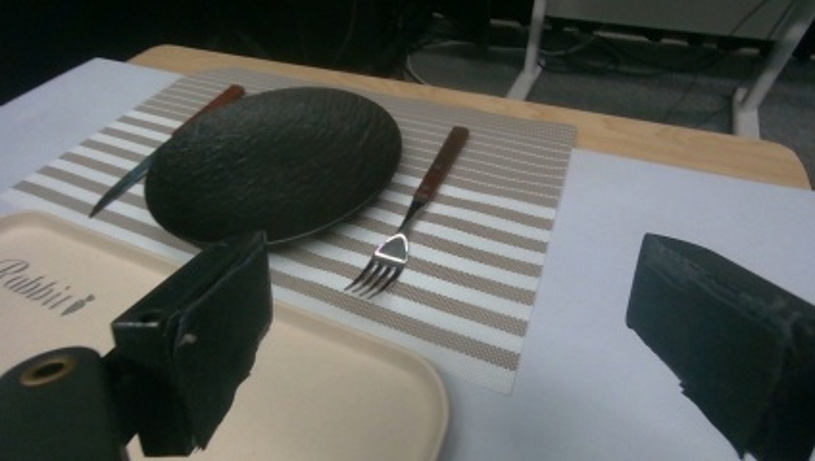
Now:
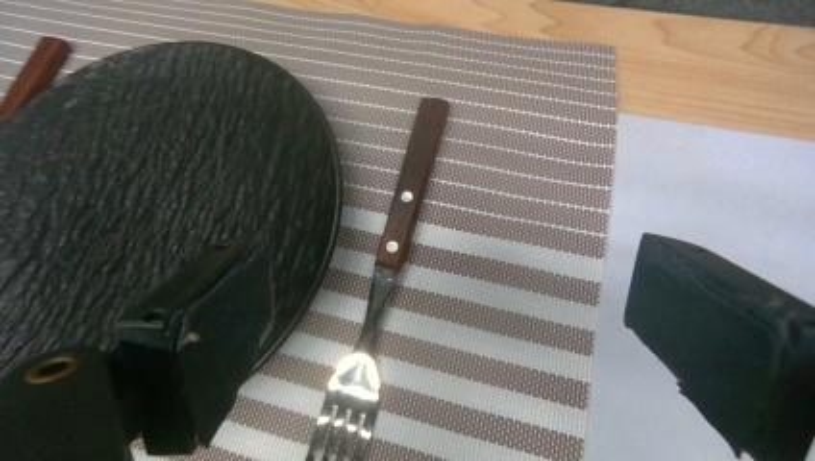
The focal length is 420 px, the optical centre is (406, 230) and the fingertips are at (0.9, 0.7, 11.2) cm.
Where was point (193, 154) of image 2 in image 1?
[313, 137]
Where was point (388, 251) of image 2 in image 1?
[423, 190]
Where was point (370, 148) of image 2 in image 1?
[417, 150]
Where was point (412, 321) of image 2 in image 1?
[432, 227]
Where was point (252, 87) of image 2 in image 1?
[354, 110]
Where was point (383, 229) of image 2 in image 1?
[420, 184]
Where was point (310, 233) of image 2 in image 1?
[380, 171]
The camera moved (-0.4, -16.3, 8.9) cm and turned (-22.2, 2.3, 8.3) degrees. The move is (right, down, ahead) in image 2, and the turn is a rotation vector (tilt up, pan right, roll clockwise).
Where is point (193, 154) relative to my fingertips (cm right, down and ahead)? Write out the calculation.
In image 1: (313, 137)
Lens distortion: small
Corrected for the turn = (313, 137) rotated by (22.2, -2.3, -8.3) degrees = (248, -42)
Parallax in y = -42 - 154 = -196 px
Pixels from centre = -42 - 230 = -272 px
Depth = (focal length * move down - pixels from centre * move ahead) / parallax = (420 * (-16.3) - (-272) * 8.9) / (-196) = (-6846 - (-2420.8)) / (-196) = -4425.2 / (-196) = 22.6 cm
Right of the camera = (x - centre x) * depth / focal length = (193 - 406) * 22.6 / 420 = -11.5 cm
Down from the camera = (y - centre y) * depth / focal length = (154 - 230) * 22.6 / 420 = -4.1 cm
Offset = (right, down, depth) - fingertips = (-11.5, -4.1, 22.6) - (0.9, 0.7, 11.2) = (-12.4, -4.8, 11.4) cm
Would the fingertips close on that exact spot? no
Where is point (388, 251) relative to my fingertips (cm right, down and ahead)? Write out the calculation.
In image 1: (423, 190)
Lens distortion: small
Corrected for the turn = (423, 190) rotated by (22.2, -2.3, -8.3) degrees = (387, 10)
Parallax in y = 10 - 251 = -241 px
Pixels from centre = 10 - 230 = -220 px
Depth = (focal length * move down - pixels from centre * move ahead) / parallax = (420 * (-16.3) - (-220) * 8.9) / (-241) = (-6846 - (-1958)) / (-241) = -4888 / (-241) = 20.3 cm
Right of the camera = (x - centre x) * depth / focal length = (388 - 406) * 20.3 / 420 = -0.9 cm
Down from the camera = (y - centre y) * depth / focal length = (251 - 230) * 20.3 / 420 = 1.0 cm
Offset = (right, down, depth) - fingertips = (-0.9, 1.0, 20.3) - (0.9, 0.7, 11.2) = (-1.8, 0.3, 9.1) cm
Would the fingertips close on that exact spot? no
